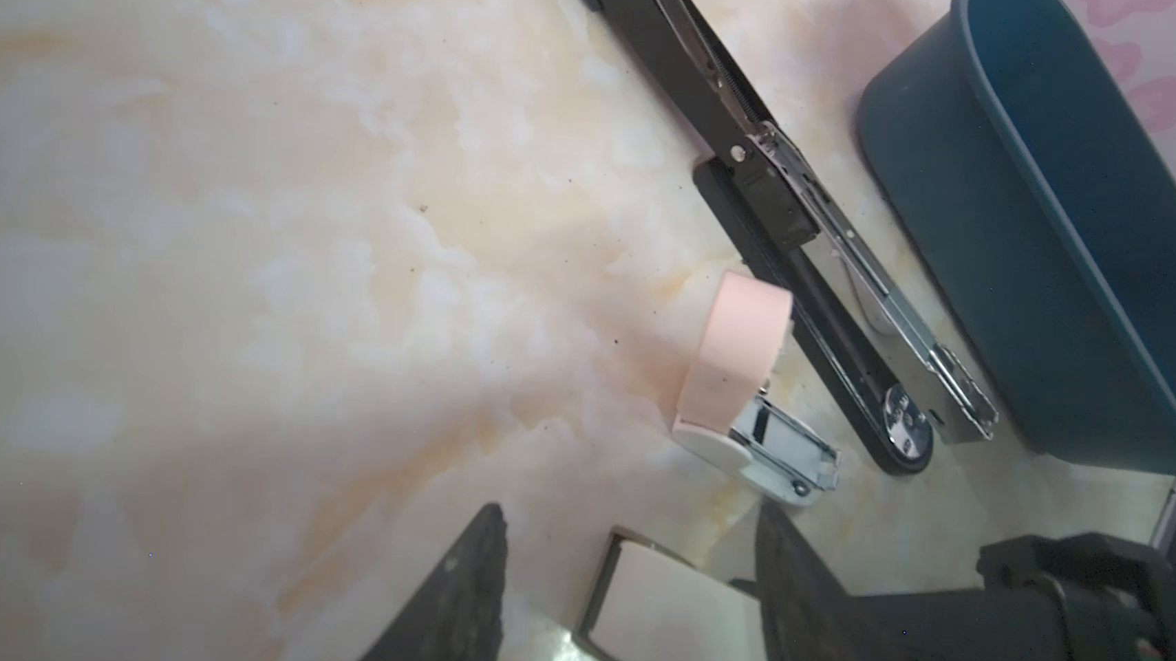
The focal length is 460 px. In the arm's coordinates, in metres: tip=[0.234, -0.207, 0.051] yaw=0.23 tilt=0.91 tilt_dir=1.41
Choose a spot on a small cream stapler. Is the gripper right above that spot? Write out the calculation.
Small cream stapler: pixel (663, 602)
Where the gripper would land: (551, 508)
Offset right in the picture ≈ 0.021 m
Offset up in the picture ≈ -0.018 m
Picture right, in the arm's axes = (cos(yaw), sin(yaw)) = (cos(0.23), sin(0.23)) = (0.974, 0.228)
Picture up, in the arm's axes = (-sin(yaw), cos(yaw)) = (-0.228, 0.974)
Move = offset right × picture right + offset up × picture up = 0.021 × (0.974, 0.228) + (-0.018) × (-0.228, 0.974) = (0.025, -0.013) m
Target = tip + move = (0.234, -0.207) + (0.025, -0.013) = (0.259, -0.220) m
Length of the move = √(0.025² + (-0.013)²) = 0.028 m
Lined up (within 0.02 m)? 0.028 ≥ 0.02, so no
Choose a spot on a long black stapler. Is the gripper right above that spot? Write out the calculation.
Long black stapler: pixel (698, 67)
Where the gripper would land: (551, 508)
Offset right in the picture ≈ 0.043 m
Offset up in the picture ≈ 0.142 m
Picture right, in the arm's axes = (cos(yaw), sin(yaw)) = (cos(0.23), sin(0.23)) = (0.974, 0.228)
Picture up, in the arm's axes = (-sin(yaw), cos(yaw)) = (-0.228, 0.974)
Move = offset right × picture right + offset up × picture up = 0.043 × (0.974, 0.228) + 0.142 × (-0.228, 0.974) = (0.010, 0.148) m
Target = tip + move = (0.234, -0.207) + (0.010, 0.148) = (0.244, -0.059) m
Length of the move = √(0.010² + 0.148²) = 0.148 m
Lined up (within 0.02 m)? 0.148 ≥ 0.02, so no
